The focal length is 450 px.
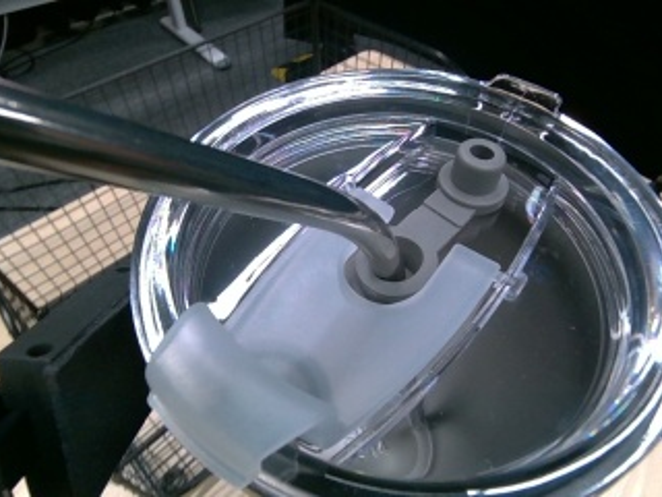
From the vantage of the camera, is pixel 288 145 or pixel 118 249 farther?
pixel 118 249

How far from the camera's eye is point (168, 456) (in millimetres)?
303

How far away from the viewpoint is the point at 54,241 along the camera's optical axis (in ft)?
1.430

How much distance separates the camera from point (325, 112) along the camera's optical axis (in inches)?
4.37

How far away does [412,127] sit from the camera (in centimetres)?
11.3

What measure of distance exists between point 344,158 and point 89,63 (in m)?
2.129

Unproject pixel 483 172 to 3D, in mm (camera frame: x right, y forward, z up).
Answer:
(31, 90, 15)

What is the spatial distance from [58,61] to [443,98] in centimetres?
221.5

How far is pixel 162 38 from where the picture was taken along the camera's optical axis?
1.992m

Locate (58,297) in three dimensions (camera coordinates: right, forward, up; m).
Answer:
(-0.231, 0.390, -0.041)

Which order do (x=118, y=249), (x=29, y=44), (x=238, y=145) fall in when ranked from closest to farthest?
(x=238, y=145), (x=118, y=249), (x=29, y=44)

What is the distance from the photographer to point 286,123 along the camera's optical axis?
109mm

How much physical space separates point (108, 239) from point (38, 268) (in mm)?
62

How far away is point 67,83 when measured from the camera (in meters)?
1.762

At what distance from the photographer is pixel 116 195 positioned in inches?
18.70
